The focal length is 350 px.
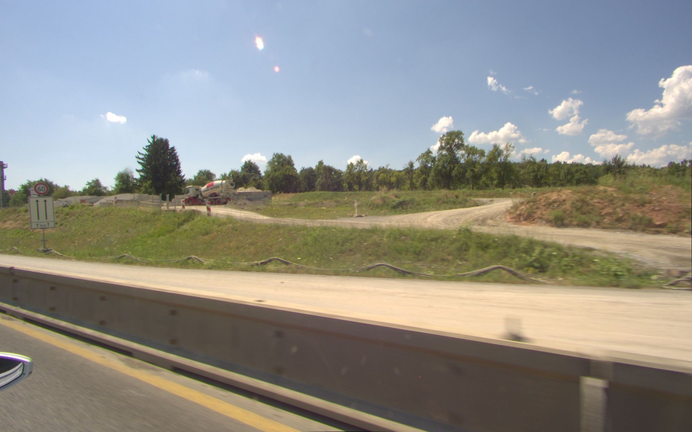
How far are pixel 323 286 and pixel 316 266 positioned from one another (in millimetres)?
5505

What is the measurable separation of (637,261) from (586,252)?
142cm

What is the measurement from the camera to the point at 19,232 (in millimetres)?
33510

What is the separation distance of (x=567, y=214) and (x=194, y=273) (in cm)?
1796

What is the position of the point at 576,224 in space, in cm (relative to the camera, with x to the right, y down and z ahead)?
(1157, 10, 1777)

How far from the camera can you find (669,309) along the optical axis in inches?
261

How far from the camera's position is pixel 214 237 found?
21.3 m

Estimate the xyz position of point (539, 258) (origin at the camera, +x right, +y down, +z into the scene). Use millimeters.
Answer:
(6656, 1185, 12207)

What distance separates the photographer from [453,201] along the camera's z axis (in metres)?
31.8

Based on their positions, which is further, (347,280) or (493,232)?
(493,232)

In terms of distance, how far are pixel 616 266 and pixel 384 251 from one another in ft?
26.2

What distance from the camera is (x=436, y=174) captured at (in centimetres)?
7766

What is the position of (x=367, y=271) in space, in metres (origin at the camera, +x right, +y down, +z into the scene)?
(0.68, 1.56, 11.79)

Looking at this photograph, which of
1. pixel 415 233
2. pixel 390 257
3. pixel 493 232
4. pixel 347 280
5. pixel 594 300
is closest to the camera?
pixel 594 300

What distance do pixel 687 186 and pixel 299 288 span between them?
21671 millimetres

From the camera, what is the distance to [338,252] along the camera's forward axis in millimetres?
16002

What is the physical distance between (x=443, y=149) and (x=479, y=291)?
75541 millimetres

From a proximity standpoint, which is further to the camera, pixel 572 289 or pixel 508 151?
pixel 508 151

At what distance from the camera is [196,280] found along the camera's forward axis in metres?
10.1

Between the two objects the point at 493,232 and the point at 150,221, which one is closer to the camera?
the point at 493,232

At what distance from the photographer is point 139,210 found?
3061 cm

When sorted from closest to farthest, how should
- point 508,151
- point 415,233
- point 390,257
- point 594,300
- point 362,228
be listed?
point 594,300
point 390,257
point 415,233
point 362,228
point 508,151

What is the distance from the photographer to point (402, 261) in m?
14.4
